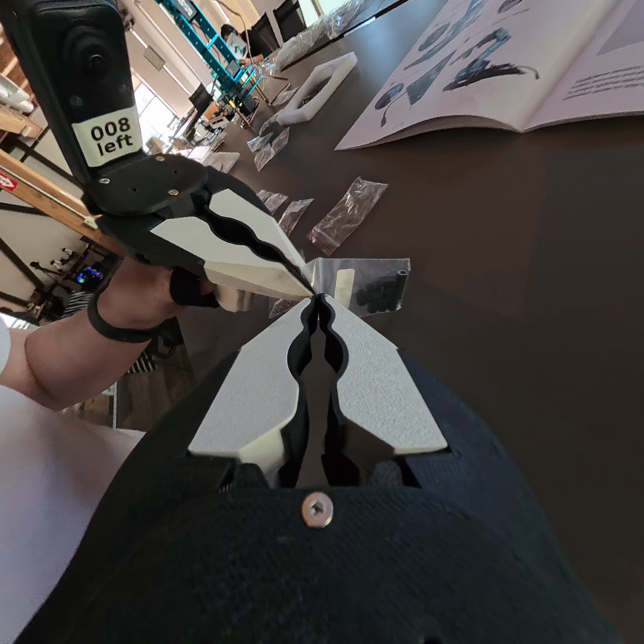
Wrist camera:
Q1. What's the additional depth of pixel x=536, y=473 compared with pixel x=429, y=615? [metres] A rough figure will do. Leave out the unit.
A1. 0.06

Q2. What's the camera depth reading for pixel x=96, y=292? [metres] A rough figure will do. Leave out the unit.
A2. 0.24

Q3. the depth at the bag near x=376, y=280? [metres] A rough figure will do. Leave out the unit.
A3. 0.15

